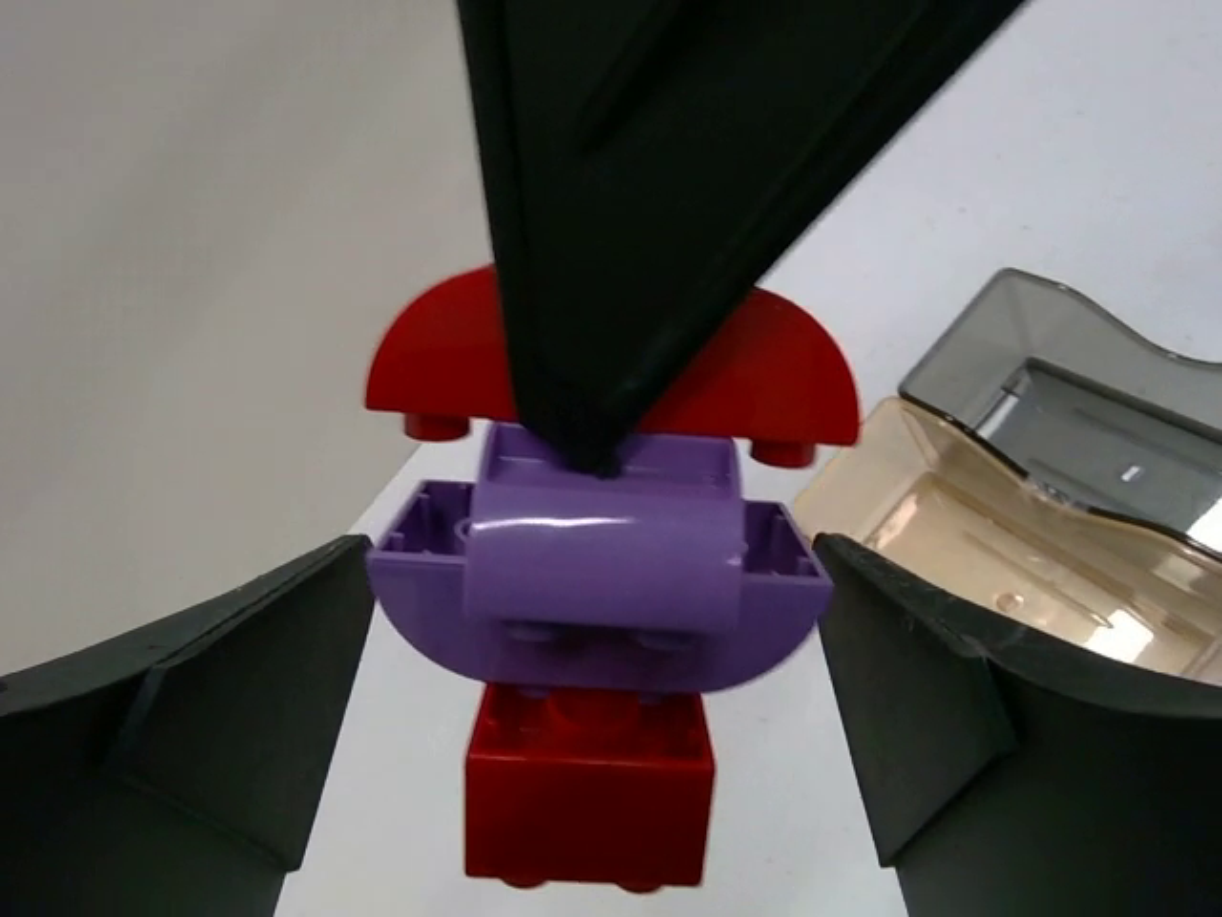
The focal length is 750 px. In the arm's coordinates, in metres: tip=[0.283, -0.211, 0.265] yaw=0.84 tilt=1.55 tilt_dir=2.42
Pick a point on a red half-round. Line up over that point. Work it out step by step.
Red half-round: at (430, 362)
Going straight down, the gripper lands at: (932, 805)
Offset right in the picture ~ 0.021 m (measured in the arm's xy plane; from this camera angle, the point appears left of the landing spot)
Offset up in the picture ~ -0.011 m (measured in the arm's xy plane; from this camera angle, the point appears above the landing spot)
Picture right, in the arm's axes = (cos(yaw), sin(yaw)) = (cos(0.84), sin(0.84)) = (0.667, 0.745)
Picture up, in the arm's axes = (-sin(yaw), cos(yaw)) = (-0.745, 0.667)
Move = offset right * picture right + offset up * picture up = 0.021 * (0.667, 0.745) + (-0.011) * (-0.745, 0.667) = (0.022, 0.008) m
Target = tip + move = (0.283, -0.211) + (0.022, 0.008) = (0.305, -0.203) m
Length of the move = sqrt(0.022**2 + 0.008**2) = 0.023 m
Lined up before the move (within 0.02 m)? 0.023 >= 0.02, so no
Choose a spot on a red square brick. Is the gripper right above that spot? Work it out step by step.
Red square brick: at (589, 786)
Going straight down, the gripper lands at: (932, 805)
Offset right in the picture ~ 0.017 m (measured in the arm's xy plane; from this camera angle, the point appears left of the landing spot)
Offset up in the picture ~ -0.053 m (measured in the arm's xy plane; from this camera angle, the point appears above the landing spot)
Picture right, in the arm's axes = (cos(yaw), sin(yaw)) = (cos(0.84), sin(0.84)) = (0.667, 0.745)
Picture up, in the arm's axes = (-sin(yaw), cos(yaw)) = (-0.745, 0.667)
Move = offset right * picture right + offset up * picture up = 0.017 * (0.667, 0.745) + (-0.053) * (-0.745, 0.667) = (0.051, -0.023) m
Target = tip + move = (0.283, -0.211) + (0.051, -0.023) = (0.334, -0.234) m
Length of the move = sqrt(0.051**2 + (-0.023)**2) = 0.056 m
Lined up (within 0.02 m)? 0.056 >= 0.02, so no
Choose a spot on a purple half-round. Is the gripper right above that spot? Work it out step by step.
Purple half-round: at (602, 583)
Going straight down, the gripper lands at: (932, 805)
Offset right in the picture ~ 0.033 m (measured in the arm's xy plane; from this camera angle, the point appears left of the landing spot)
Offset up in the picture ~ -0.038 m (measured in the arm's xy plane; from this camera angle, the point appears above the landing spot)
Picture right, in the arm's axes = (cos(yaw), sin(yaw)) = (cos(0.84), sin(0.84)) = (0.667, 0.745)
Picture up, in the arm's axes = (-sin(yaw), cos(yaw)) = (-0.745, 0.667)
Move = offset right * picture right + offset up * picture up = 0.033 * (0.667, 0.745) + (-0.038) * (-0.745, 0.667) = (0.050, -0.001) m
Target = tip + move = (0.283, -0.211) + (0.050, -0.001) = (0.333, -0.212) m
Length of the move = sqrt(0.050**2 + (-0.001)**2) = 0.050 m
Lined up (within 0.02 m)? 0.050 >= 0.02, so no
